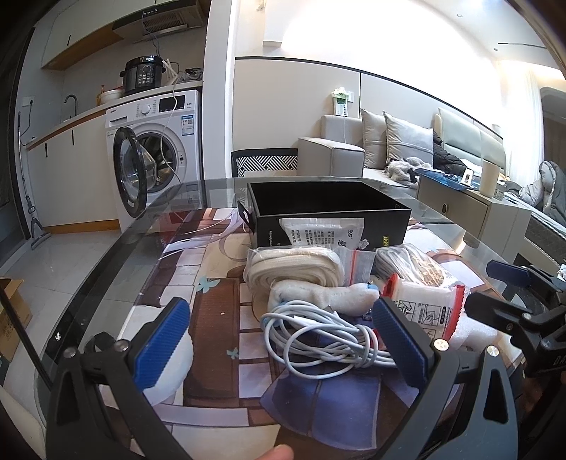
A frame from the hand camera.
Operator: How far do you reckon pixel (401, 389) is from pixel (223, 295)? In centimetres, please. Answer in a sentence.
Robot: A string stretched from pixel (401, 389) to pixel (223, 295) would measure 17.7 centimetres.
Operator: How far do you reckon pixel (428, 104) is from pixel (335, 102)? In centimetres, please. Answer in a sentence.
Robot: A string stretched from pixel (428, 104) to pixel (335, 102) would measure 108.2 centimetres.
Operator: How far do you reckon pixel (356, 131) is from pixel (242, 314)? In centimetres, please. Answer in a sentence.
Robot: A string stretched from pixel (356, 131) to pixel (242, 314) would measure 169.2 centimetres.
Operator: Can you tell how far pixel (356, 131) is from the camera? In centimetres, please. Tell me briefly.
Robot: Pixel (356, 131) is at a depth of 148.9 centimetres.
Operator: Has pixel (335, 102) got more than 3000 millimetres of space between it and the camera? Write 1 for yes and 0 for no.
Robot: 0
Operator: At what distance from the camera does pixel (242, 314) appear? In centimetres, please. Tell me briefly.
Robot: Looking through the camera, pixel (242, 314) is about 17.9 centimetres away.
